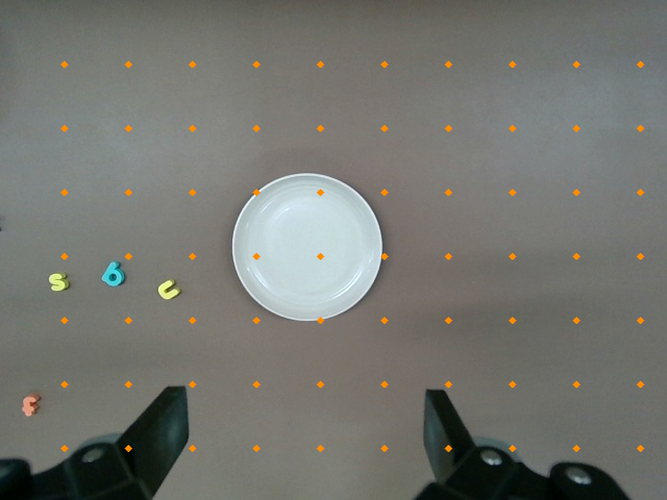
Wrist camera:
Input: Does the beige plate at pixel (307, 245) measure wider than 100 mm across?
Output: yes
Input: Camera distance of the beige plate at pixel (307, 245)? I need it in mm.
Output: approximately 555 mm
